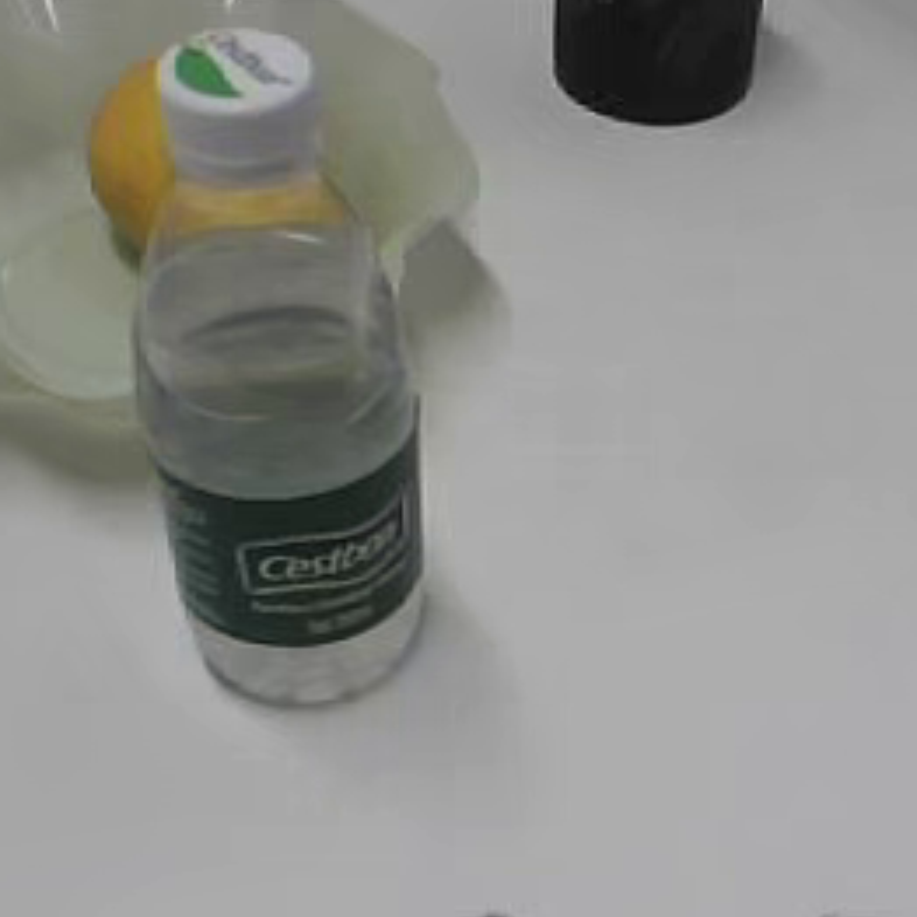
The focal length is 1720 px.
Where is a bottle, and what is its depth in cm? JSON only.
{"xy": [267, 362], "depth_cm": 36.5}
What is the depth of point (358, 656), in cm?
43.4
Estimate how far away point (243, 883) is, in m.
0.41
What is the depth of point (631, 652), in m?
0.46
